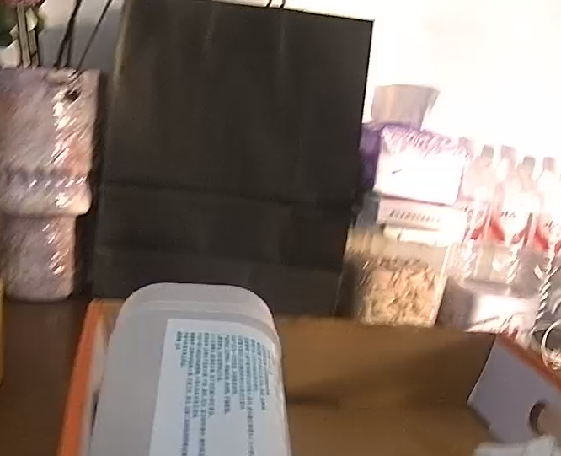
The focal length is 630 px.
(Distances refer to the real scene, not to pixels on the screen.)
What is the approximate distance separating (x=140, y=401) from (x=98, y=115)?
53.8 centimetres

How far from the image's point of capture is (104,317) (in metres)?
0.42

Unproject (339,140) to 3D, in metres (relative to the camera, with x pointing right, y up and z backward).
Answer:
(0.060, 0.088, -0.623)

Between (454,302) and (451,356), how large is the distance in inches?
7.85

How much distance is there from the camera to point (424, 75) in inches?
29.28

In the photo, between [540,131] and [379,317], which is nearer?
[379,317]

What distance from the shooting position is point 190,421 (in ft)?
0.36

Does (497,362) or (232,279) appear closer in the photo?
(497,362)

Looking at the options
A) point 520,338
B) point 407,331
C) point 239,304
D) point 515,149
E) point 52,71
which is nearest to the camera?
point 239,304

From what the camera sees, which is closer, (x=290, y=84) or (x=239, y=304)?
(x=239, y=304)

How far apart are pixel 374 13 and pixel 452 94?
0.14 m

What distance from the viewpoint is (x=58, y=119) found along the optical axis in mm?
575

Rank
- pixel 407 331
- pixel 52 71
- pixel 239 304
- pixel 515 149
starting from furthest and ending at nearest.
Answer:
pixel 515 149, pixel 52 71, pixel 407 331, pixel 239 304

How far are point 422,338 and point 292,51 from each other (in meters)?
0.31

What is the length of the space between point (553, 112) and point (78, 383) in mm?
714

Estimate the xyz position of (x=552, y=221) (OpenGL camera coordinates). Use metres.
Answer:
(0.351, 0.019, -0.760)

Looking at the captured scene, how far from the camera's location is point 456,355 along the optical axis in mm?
492

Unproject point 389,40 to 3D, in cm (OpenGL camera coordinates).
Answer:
(13.4, 22.6, -72.9)

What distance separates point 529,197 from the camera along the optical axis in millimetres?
765

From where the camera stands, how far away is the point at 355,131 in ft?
2.04

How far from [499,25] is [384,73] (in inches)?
6.91

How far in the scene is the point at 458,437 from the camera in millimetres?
450

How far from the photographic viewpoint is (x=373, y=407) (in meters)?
0.48
